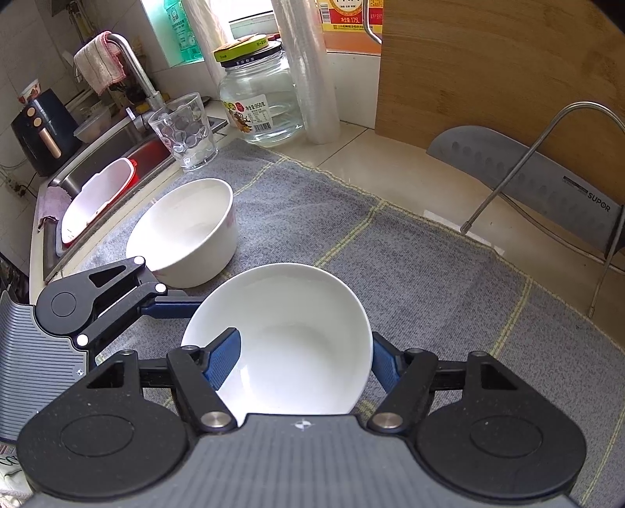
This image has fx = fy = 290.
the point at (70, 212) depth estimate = 48 centimeters
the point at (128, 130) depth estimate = 78 centimeters
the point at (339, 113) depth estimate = 36 centimeters
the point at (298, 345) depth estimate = 16 centimeters
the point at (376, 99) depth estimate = 31 centimeters
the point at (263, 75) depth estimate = 30 centimeters
